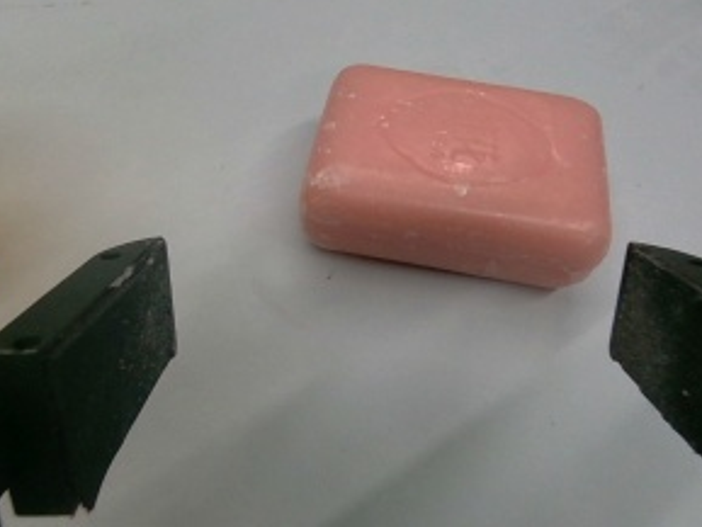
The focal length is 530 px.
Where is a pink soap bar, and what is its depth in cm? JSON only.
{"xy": [455, 180], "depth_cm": 12.7}
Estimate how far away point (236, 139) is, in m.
0.170
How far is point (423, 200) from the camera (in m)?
0.125
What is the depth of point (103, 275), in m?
0.077
